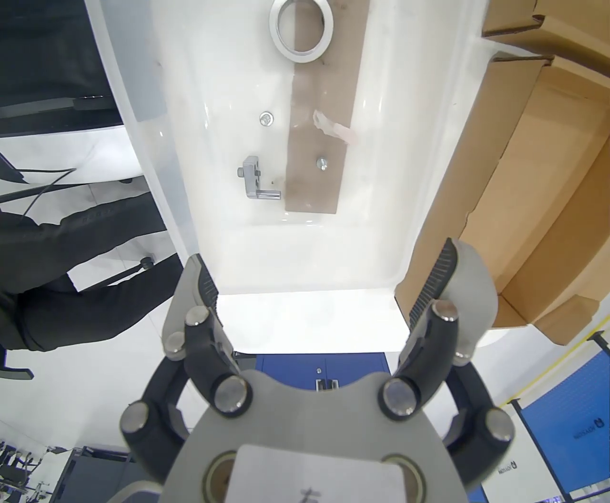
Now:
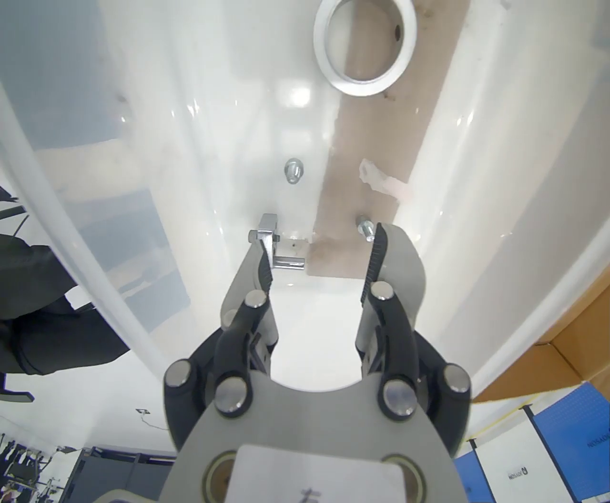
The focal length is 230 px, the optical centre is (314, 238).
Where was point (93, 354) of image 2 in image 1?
[94, 329]
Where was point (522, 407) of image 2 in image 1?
[510, 402]
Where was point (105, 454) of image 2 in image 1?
[96, 453]
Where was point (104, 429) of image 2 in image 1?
[96, 427]
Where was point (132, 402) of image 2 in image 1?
[125, 397]
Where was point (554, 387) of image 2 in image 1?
[498, 326]
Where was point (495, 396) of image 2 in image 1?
hidden
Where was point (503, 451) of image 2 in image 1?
hidden
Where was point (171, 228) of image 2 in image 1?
[186, 171]
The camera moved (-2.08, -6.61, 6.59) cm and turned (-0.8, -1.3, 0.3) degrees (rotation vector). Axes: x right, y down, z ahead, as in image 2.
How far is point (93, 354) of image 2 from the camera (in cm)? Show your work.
Match in image 1: (94, 329)
Lens distortion: too large to triangulate
Depth ≈ 64.5 cm
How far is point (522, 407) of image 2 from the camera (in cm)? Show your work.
Match in image 1: (510, 402)
Lens distortion: too large to triangulate
Depth ≈ 264.0 cm
